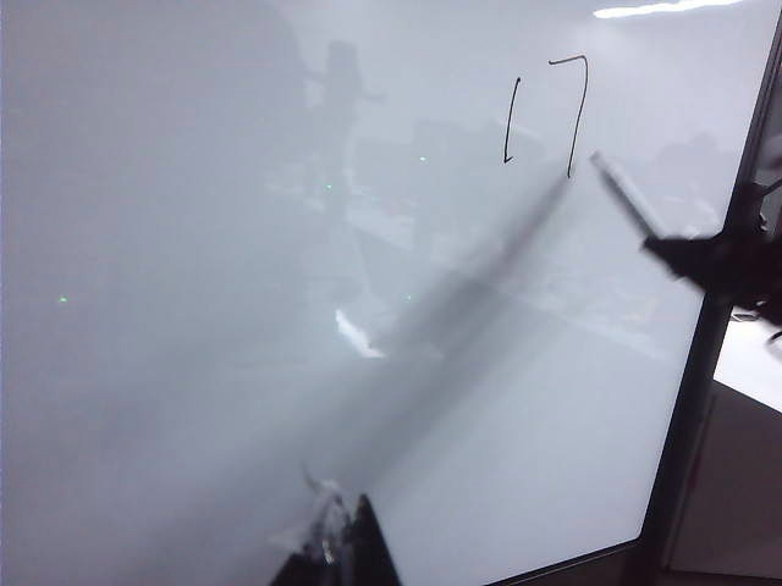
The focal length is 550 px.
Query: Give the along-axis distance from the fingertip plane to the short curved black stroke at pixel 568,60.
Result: Around 16.5 in to go.
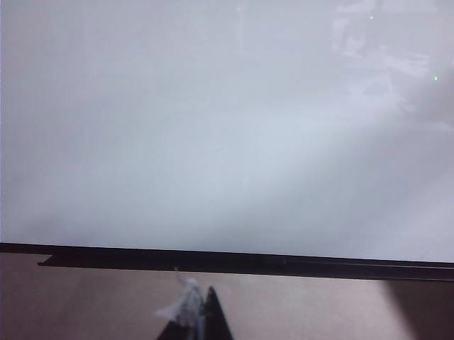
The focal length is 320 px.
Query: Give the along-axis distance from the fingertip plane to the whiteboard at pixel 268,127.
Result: Around 11.6 in to go.
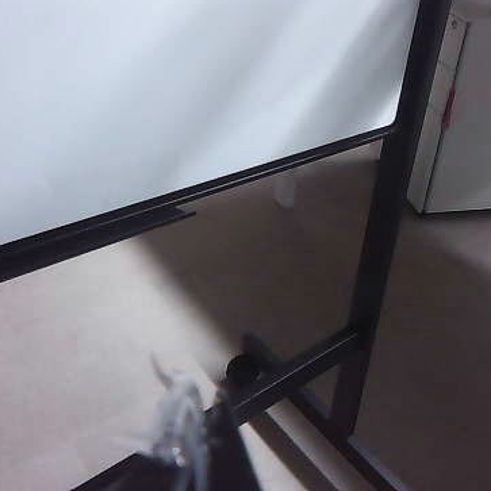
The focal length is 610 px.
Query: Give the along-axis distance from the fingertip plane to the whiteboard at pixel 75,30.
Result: Around 14.3 in to go.
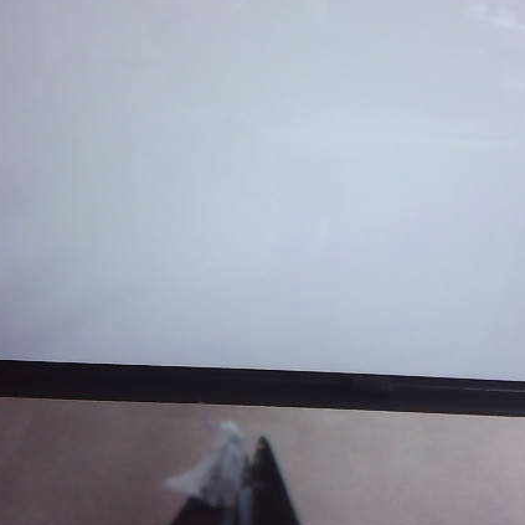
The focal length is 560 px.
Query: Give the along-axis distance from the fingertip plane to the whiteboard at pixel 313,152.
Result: Around 11.7 in to go.
